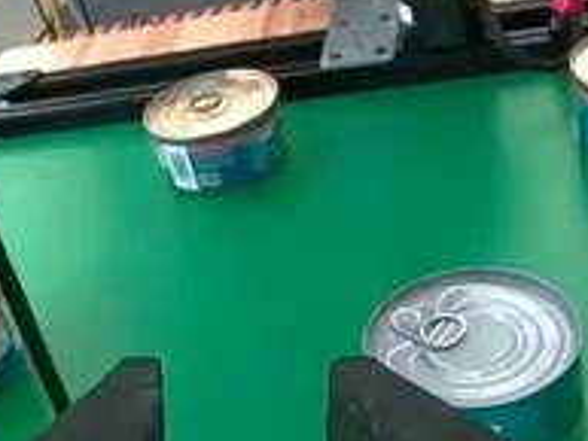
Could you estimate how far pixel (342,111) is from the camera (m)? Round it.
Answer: 0.66 m, roughly.
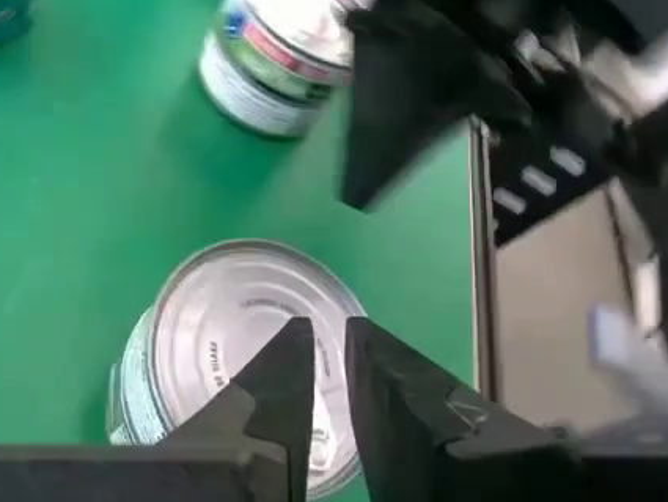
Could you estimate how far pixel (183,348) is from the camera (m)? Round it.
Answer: 0.14 m, roughly.
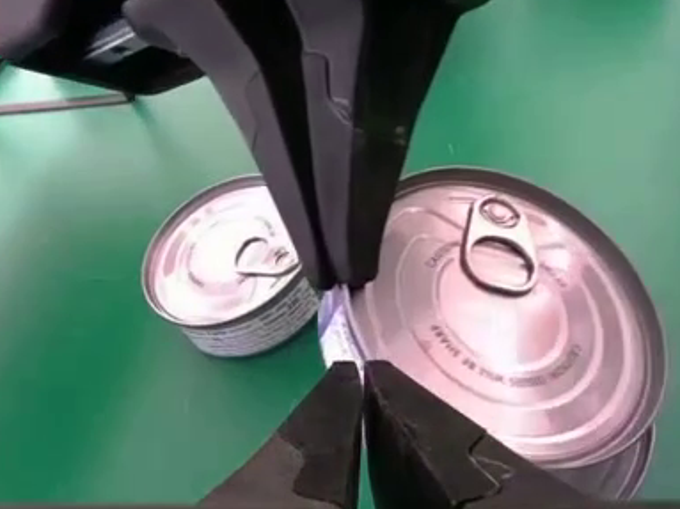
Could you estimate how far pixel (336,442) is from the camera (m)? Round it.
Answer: 0.07 m, roughly.
